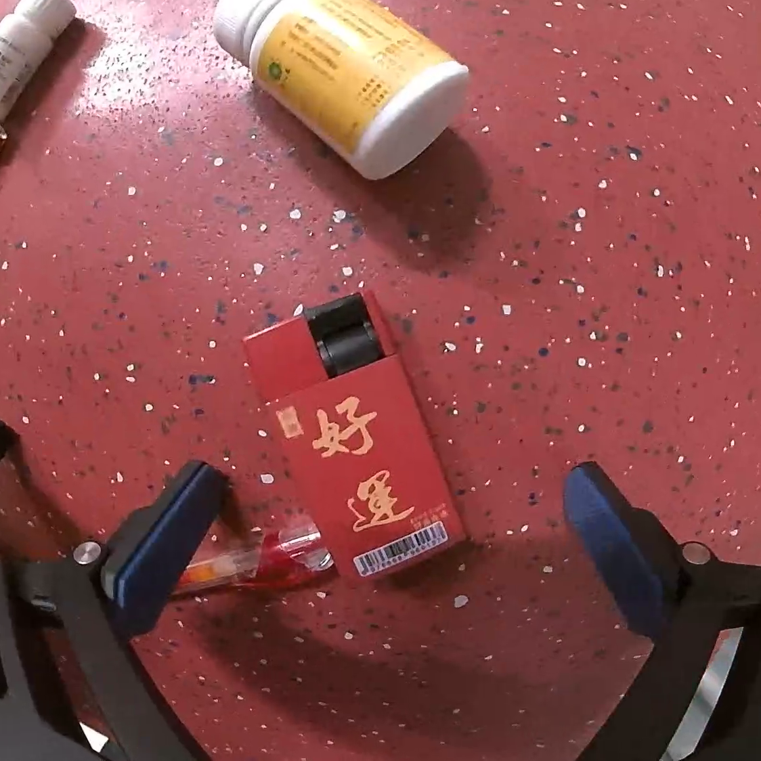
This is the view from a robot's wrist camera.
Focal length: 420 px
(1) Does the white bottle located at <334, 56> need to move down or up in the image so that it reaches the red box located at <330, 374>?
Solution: Down.
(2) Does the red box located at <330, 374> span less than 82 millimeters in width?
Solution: Yes.
